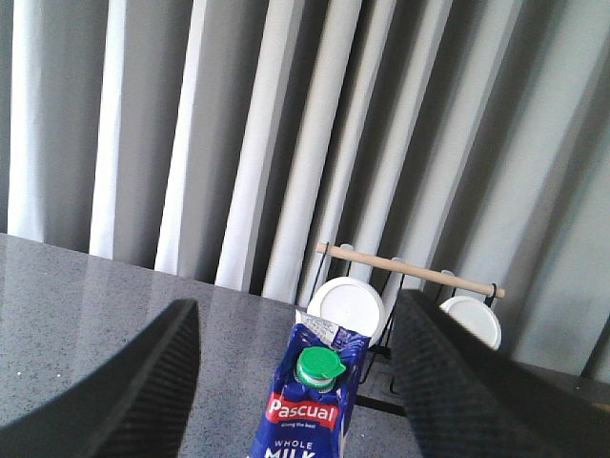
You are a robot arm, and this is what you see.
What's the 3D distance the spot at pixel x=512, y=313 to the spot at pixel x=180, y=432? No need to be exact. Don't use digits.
Eighty-three centimetres.
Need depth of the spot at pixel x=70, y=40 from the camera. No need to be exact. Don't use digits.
Seventy-two centimetres.
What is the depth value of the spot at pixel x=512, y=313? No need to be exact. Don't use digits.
Eighty-two centimetres.
